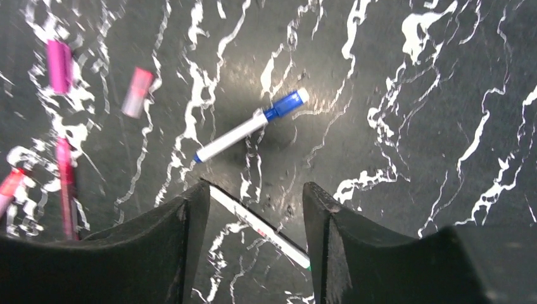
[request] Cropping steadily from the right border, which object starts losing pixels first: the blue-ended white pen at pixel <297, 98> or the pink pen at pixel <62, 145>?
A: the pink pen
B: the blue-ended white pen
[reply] B
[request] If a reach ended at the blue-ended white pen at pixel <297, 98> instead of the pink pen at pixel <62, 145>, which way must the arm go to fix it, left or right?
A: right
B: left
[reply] B
